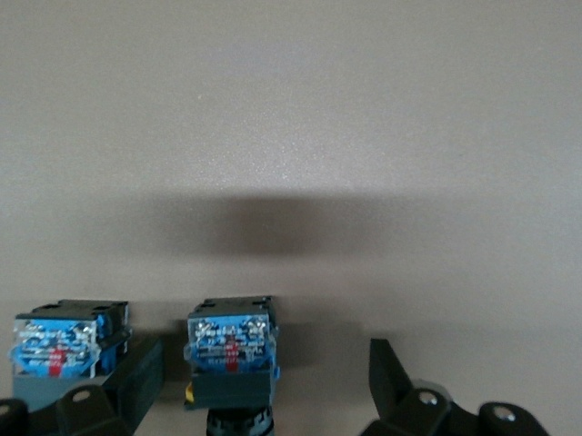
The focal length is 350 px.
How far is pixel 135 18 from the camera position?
158mm

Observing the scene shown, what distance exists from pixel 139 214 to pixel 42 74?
0.255ft

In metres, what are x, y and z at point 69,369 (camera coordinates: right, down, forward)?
(-0.089, 0.059, 0.138)

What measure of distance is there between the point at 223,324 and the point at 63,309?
0.070 metres

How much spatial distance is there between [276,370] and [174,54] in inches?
5.82

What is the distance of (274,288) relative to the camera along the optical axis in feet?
0.544

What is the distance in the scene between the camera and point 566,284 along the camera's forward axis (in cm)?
16.8

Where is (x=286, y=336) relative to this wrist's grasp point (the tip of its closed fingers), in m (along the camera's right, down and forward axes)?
(0.008, -0.004, 0.003)

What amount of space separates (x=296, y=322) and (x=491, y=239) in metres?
0.100

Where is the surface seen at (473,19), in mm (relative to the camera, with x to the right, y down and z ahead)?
(83, -92, 160)

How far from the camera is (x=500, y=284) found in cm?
16.7

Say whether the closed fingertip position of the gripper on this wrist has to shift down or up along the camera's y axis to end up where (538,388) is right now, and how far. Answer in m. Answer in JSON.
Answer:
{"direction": "down", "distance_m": 0.023}

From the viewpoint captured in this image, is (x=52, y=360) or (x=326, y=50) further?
(x=326, y=50)

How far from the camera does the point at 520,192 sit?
165mm

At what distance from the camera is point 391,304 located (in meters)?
0.167

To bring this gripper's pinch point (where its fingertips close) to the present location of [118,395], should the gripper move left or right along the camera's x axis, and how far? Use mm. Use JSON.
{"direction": "left", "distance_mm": 46}

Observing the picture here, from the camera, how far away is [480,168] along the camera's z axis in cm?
16.4

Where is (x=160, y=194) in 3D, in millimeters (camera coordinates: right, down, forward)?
(-62, -11, 163)

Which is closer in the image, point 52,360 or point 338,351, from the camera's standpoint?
point 52,360

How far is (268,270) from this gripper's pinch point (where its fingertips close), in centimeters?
3.6

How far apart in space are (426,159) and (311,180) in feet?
0.180

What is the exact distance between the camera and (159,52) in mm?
159

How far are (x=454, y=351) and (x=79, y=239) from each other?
18.6 centimetres

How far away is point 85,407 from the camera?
99mm

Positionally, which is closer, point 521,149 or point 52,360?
point 52,360
